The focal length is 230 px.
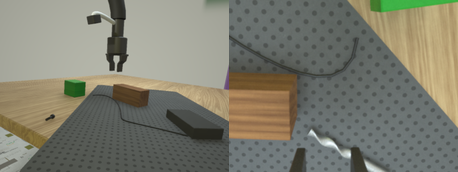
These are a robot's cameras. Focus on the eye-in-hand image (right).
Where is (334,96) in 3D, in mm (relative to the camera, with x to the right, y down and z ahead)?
(-9, 12, 250)

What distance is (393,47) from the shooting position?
0.238 m

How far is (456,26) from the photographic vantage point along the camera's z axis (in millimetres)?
235

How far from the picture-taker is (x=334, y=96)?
250mm

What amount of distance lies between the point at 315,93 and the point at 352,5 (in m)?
0.096

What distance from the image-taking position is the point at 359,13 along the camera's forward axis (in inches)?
8.83

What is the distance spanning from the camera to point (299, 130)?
0.261 metres

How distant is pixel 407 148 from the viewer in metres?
0.276

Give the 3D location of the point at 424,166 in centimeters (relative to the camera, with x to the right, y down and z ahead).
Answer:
(9.4, 9.4, 28.5)

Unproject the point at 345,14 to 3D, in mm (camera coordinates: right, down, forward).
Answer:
(2, -68, 223)

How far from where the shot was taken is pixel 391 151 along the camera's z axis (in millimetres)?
276

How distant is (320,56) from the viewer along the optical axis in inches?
9.24

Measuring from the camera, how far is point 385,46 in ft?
0.773
